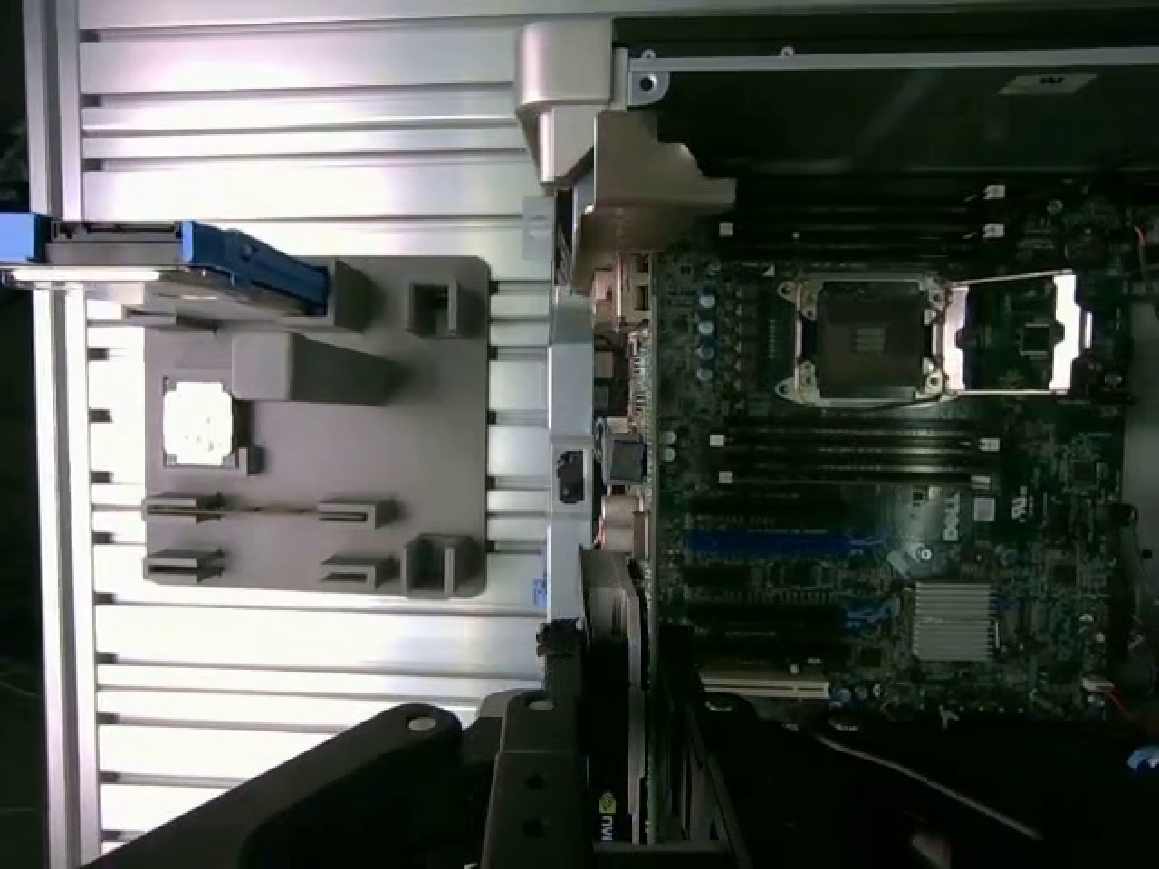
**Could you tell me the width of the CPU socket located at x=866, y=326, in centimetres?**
Looks like 8 centimetres.

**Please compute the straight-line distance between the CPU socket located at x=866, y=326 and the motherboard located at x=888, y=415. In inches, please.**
Straight line: 2 inches.

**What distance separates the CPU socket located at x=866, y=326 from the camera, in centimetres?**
That's 40 centimetres.

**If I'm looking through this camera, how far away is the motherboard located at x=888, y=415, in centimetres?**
Approximately 40 centimetres.

